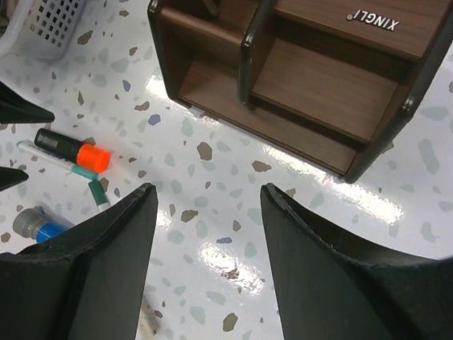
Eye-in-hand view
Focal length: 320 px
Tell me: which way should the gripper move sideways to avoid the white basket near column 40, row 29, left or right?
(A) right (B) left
A
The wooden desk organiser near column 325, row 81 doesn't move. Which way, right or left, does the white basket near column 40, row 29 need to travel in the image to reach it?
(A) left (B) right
B
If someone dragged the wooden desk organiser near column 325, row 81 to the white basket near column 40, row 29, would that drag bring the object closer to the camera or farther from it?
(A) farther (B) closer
A
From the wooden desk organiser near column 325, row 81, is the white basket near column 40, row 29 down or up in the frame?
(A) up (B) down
A
